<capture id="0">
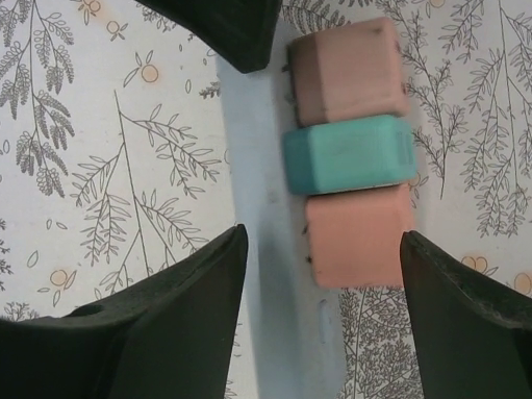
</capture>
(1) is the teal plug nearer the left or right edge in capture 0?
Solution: Right.
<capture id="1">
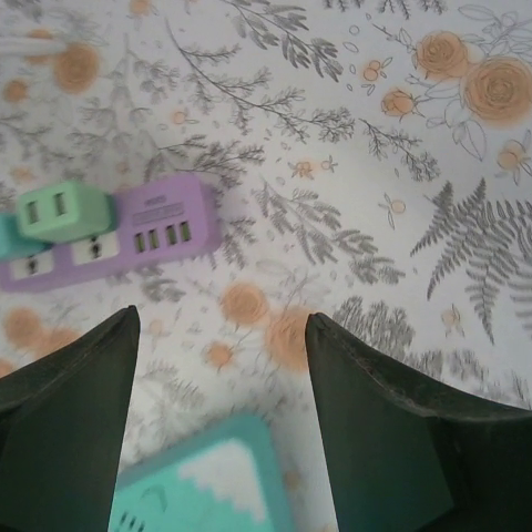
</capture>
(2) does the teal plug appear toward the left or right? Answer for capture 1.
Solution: Left.
